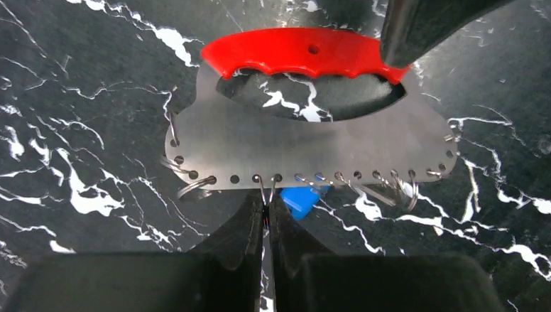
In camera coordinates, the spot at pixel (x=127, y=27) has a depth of 18.7cm.
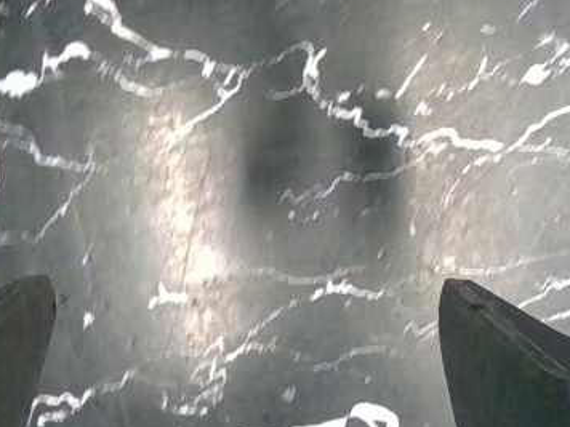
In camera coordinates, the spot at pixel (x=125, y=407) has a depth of 28.9cm.
